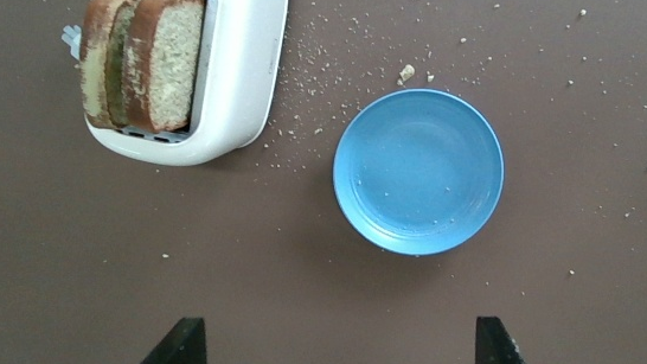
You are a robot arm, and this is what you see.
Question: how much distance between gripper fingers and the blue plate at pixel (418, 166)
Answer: ~394 millimeters

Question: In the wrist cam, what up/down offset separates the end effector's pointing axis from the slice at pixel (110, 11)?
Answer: Up: 146 millimeters

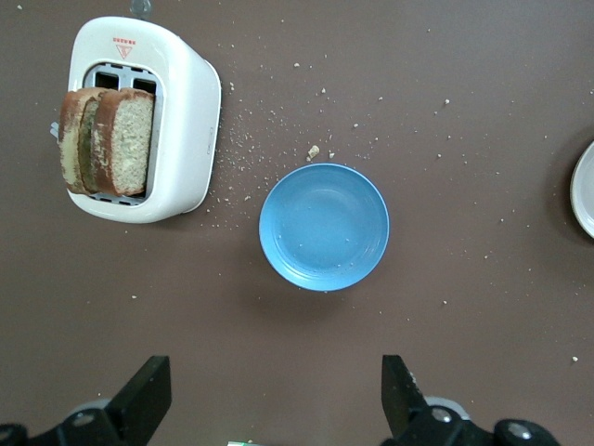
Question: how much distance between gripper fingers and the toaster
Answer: ~373 millimeters

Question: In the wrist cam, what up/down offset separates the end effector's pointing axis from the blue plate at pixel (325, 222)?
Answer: Up: 34 millimeters

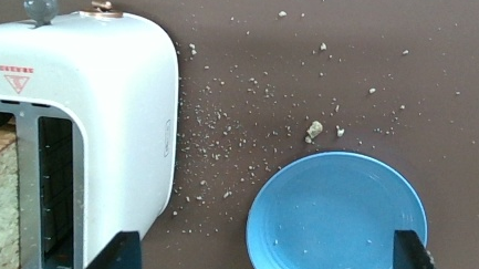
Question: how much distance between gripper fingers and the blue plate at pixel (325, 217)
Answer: ~334 millimeters

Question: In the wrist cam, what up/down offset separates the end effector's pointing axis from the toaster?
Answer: Up: 50 millimeters

